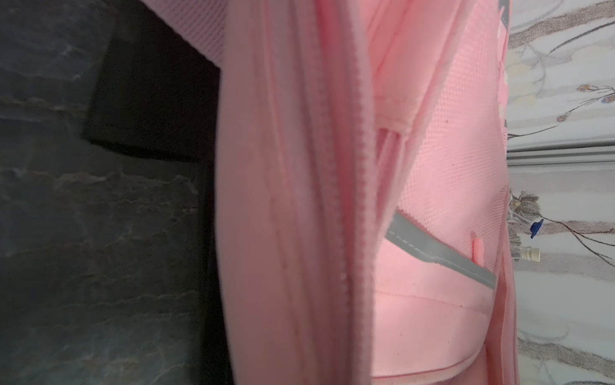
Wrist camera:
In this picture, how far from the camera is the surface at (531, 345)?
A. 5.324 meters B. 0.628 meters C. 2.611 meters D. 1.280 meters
B
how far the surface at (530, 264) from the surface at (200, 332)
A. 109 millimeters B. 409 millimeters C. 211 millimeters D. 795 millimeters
D
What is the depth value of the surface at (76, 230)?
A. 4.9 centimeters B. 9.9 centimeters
B
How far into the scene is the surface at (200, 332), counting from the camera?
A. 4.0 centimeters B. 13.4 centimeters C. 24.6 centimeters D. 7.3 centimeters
B
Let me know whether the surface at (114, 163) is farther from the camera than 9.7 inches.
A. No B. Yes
A
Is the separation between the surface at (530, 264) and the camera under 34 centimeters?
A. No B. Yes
A
